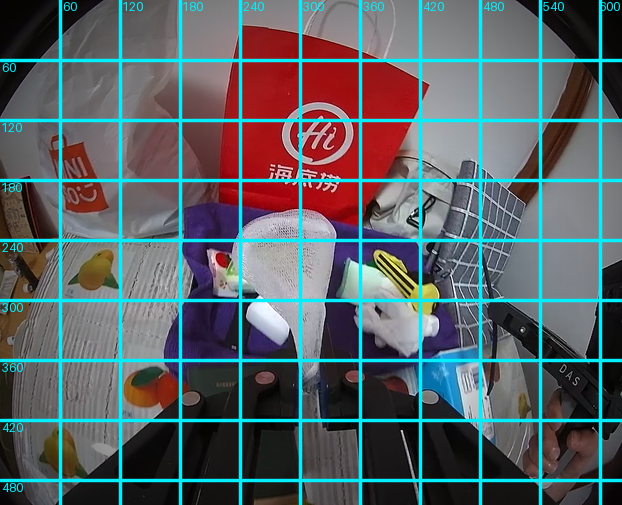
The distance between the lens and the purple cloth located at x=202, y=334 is twenty-one centimetres.
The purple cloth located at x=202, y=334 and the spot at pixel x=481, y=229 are forty-four centimetres apart.
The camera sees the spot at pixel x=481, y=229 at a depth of thirty-three centimetres.
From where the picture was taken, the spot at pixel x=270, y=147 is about twenty-six centimetres away.
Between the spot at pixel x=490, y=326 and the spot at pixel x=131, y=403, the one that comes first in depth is the spot at pixel x=131, y=403.
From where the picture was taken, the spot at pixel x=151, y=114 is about sixteen centimetres away.
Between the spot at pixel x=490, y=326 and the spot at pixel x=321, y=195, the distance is thirty-eight centimetres.
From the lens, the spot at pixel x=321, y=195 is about thirty-three centimetres away.
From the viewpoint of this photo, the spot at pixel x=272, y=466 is thirteen centimetres away.
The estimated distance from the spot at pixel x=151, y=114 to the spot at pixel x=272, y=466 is thirty-two centimetres.
